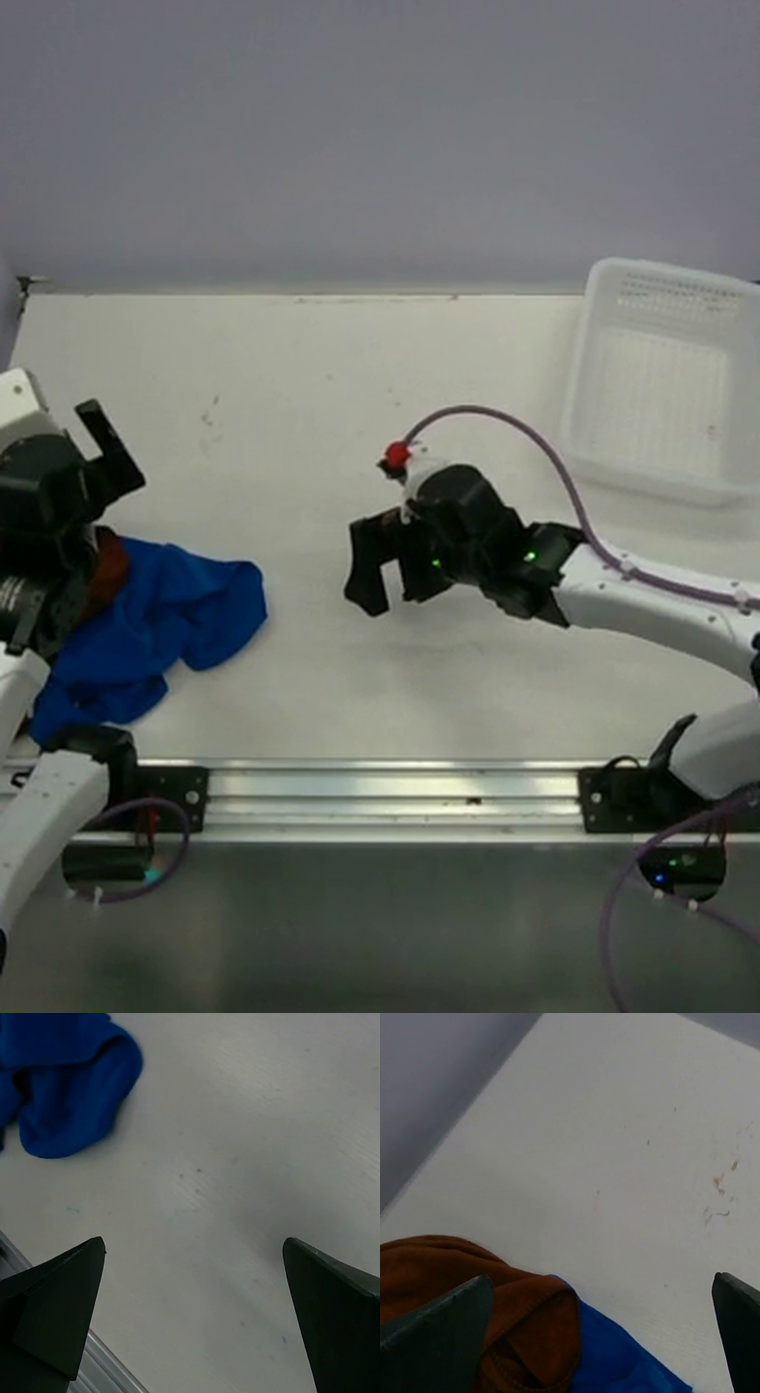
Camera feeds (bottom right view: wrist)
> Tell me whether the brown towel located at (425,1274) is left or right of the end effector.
left
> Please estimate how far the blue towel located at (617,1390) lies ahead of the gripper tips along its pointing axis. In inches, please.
~0.5in
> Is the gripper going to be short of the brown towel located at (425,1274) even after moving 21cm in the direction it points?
no
